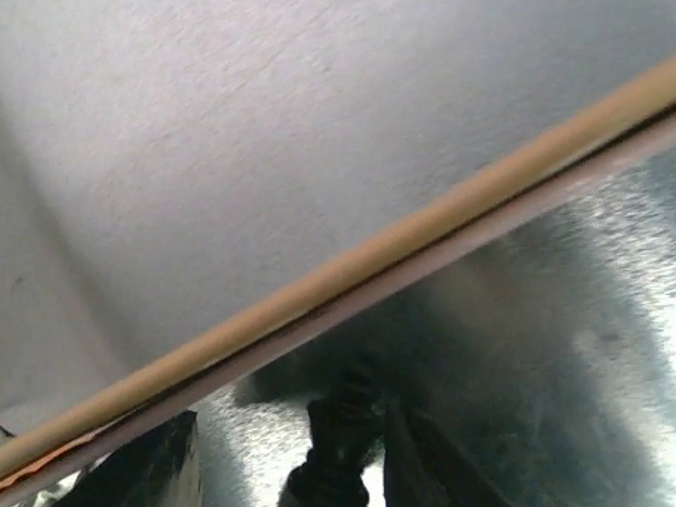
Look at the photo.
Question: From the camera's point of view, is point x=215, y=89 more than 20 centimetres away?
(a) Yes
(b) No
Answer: b

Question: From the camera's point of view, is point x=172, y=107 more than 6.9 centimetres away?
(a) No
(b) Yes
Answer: b

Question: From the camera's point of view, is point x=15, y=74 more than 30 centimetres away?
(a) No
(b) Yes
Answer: a

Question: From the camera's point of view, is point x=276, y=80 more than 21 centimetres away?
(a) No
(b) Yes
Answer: a

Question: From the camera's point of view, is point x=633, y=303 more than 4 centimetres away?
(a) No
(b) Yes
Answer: b

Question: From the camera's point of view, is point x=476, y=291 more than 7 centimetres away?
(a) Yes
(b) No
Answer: a

